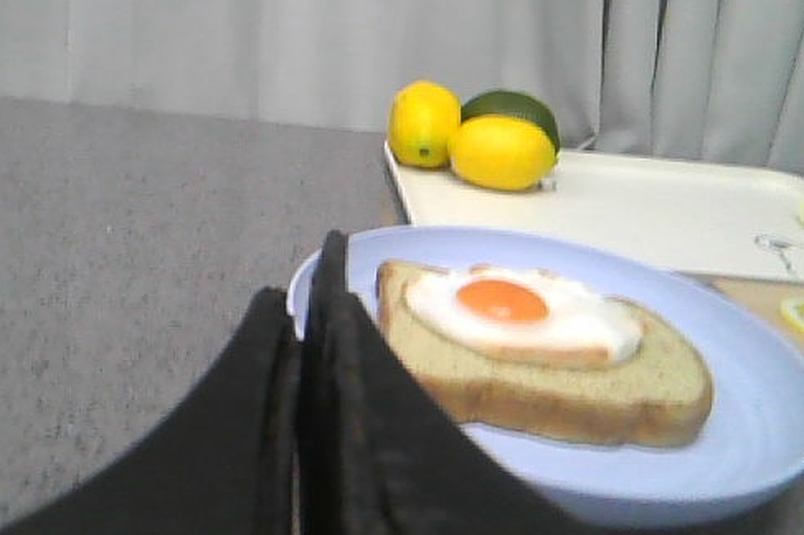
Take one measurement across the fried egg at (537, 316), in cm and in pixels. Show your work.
True size ≈ 10.2 cm
Edges: (405, 300), (641, 330)
Size in the image = √((641 - 405)² + (330 - 300)²) = 238 px
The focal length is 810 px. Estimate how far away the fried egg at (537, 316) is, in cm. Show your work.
Depth = focal length × true size / size in the image = 810 × 10.2 / 238 = 34.7 cm
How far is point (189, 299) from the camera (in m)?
0.415
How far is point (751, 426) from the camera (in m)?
0.342
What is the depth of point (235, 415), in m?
0.083
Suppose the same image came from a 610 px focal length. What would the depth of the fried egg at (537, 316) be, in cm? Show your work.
Depth = focal length × true size / size in the image = 610 × 10.2 / 238 = 26.1 cm
